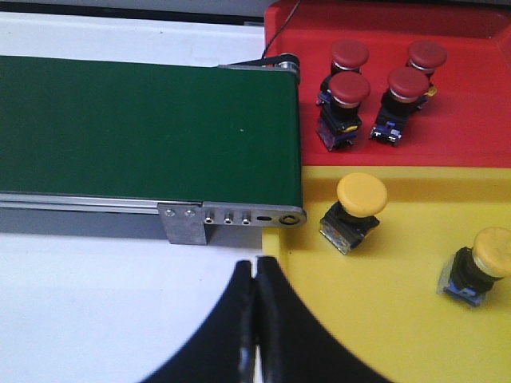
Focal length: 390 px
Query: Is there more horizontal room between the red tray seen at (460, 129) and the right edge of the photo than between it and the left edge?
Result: no
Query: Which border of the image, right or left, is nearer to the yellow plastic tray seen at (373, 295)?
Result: right
